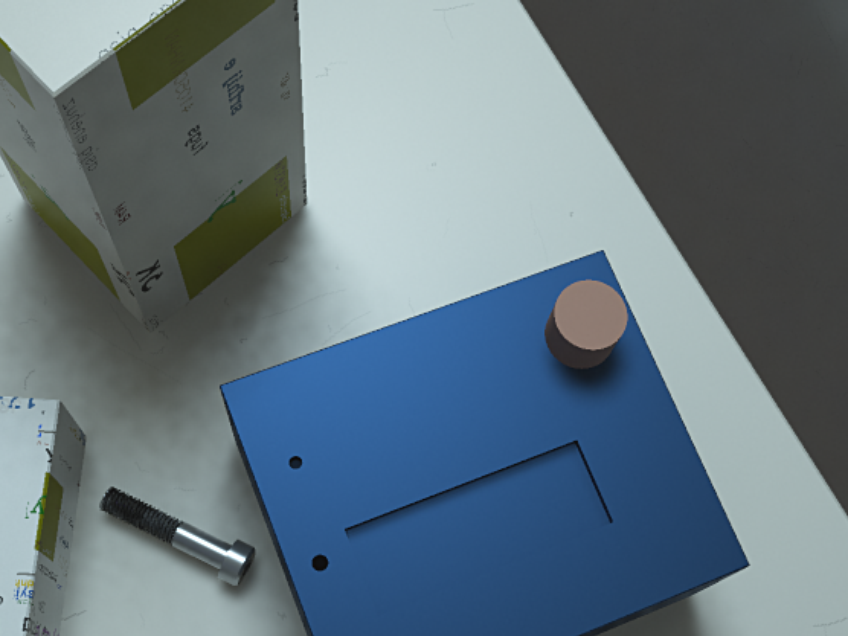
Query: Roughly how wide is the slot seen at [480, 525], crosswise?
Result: 3.0 centimetres
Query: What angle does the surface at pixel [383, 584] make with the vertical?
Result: 90°
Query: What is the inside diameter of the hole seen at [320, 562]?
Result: 0.5 centimetres
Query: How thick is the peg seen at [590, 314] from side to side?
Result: 2.4 centimetres
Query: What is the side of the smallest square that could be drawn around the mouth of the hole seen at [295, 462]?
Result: 0.4 centimetres
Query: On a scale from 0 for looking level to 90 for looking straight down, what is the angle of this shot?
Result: 70°
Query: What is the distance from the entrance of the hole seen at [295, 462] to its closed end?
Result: 0.6 centimetres
